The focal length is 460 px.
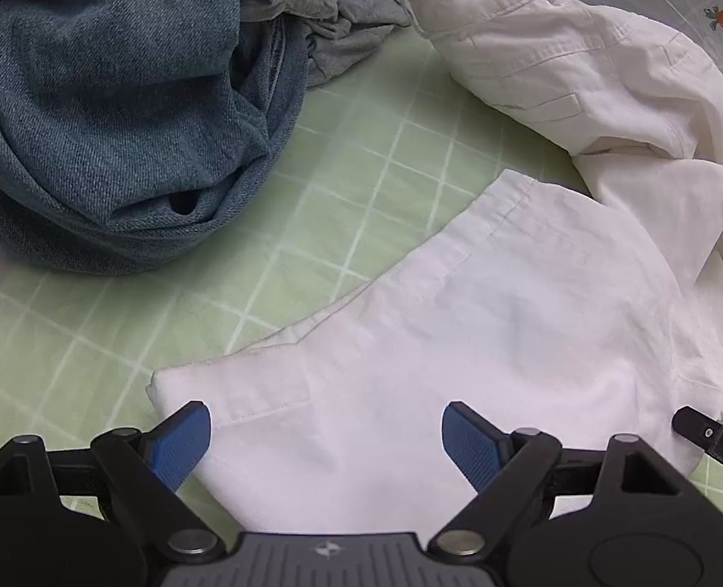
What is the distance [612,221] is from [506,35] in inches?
5.83

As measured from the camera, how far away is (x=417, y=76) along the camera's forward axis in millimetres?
349

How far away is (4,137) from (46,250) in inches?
2.86

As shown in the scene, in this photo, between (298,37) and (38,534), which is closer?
(38,534)

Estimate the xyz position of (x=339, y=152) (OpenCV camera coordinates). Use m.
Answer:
(-0.014, -0.093, 0.287)

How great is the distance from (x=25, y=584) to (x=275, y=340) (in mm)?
183

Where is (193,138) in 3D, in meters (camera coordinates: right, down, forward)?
(-0.080, -0.076, 0.199)

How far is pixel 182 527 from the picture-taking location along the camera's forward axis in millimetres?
60

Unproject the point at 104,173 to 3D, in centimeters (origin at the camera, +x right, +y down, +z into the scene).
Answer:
(-10.3, -5.0, 15.8)

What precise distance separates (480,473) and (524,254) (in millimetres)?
199

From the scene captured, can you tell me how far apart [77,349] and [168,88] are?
13.6cm

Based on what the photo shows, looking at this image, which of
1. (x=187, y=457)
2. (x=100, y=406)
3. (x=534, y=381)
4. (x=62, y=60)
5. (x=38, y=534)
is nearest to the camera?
(x=38, y=534)

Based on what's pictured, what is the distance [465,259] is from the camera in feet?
0.89

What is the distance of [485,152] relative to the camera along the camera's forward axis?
0.32 m

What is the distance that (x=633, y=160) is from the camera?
0.29m

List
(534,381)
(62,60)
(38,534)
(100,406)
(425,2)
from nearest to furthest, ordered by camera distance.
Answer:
(38,534)
(62,60)
(100,406)
(534,381)
(425,2)

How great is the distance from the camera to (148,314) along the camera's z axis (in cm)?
21.1

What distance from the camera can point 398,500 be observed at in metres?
0.19

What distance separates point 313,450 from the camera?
191 mm

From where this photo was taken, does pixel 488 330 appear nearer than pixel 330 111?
Yes

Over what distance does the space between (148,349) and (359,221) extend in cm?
14.0

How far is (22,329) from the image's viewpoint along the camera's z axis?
0.615 feet

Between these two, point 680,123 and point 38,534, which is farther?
point 680,123
